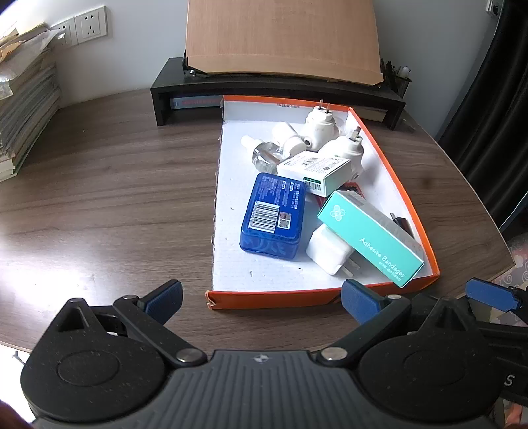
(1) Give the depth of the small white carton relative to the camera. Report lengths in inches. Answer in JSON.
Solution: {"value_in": 10.6}
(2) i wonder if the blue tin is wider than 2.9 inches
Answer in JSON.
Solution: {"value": false}
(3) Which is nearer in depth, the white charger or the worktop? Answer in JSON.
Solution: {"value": "white charger"}
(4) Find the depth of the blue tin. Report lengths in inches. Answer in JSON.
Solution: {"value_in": 9.7}
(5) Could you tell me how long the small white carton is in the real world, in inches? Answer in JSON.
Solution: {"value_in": 3.6}
